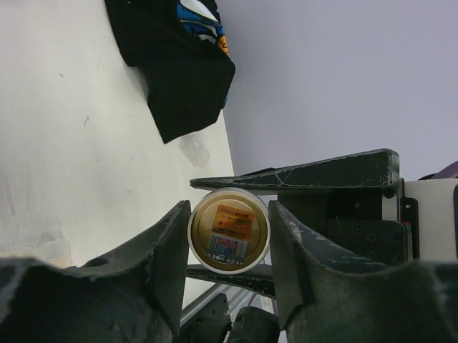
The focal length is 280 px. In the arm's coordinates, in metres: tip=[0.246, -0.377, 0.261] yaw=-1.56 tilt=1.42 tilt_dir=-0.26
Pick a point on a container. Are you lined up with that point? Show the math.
Container: pixel (227, 226)
Spot straight below the gripper: (4, 240)
Error right in the picture ≈ -0.013 m (measured parallel to the ground, though from here the point appears right of the landing spot)
Error up in the picture ≈ -0.013 m (measured parallel to the ground, though from here the point appears above the landing spot)
Picture right, in the arm's axes = (cos(yaw), sin(yaw)) = (cos(-1.56), sin(-1.56)) = (0.011, -1.000)
Picture up, in the arm's axes = (-sin(yaw), cos(yaw)) = (1.000, 0.011)
Move = error right · picture right + error up · picture up = -0.013 · (0.011, -1.000) + (-0.013) · (1.000, 0.011) = (-0.013, 0.013) m
New position = tip + move = (0.246, -0.377) + (-0.013, 0.013) = (0.233, -0.364) m
Length of the move = √((-0.013)² + 0.013²) = 0.018 m
Lined up (within 0.02 m)? 0.018 < 0.02, so yes
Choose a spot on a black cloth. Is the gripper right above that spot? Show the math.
Black cloth: pixel (188, 73)
Spot straight below the gripper: (4, 240)
Error right in the picture ≈ 0.157 m
Error up in the picture ≈ 0.283 m
Picture right, in the arm's axes = (cos(yaw), sin(yaw)) = (cos(-1.56), sin(-1.56)) = (0.011, -1.000)
Picture up, in the arm's axes = (-sin(yaw), cos(yaw)) = (1.000, 0.011)
Move = error right · picture right + error up · picture up = 0.157 · (0.011, -1.000) + 0.283 · (1.000, 0.011) = (0.285, -0.154) m
New position = tip + move = (0.246, -0.377) + (0.285, -0.154) = (0.531, -0.531) m
Length of the move = √(0.285² + (-0.154)²) = 0.324 m
Lined up (within 0.02 m)? 0.324 ≥ 0.02, so no
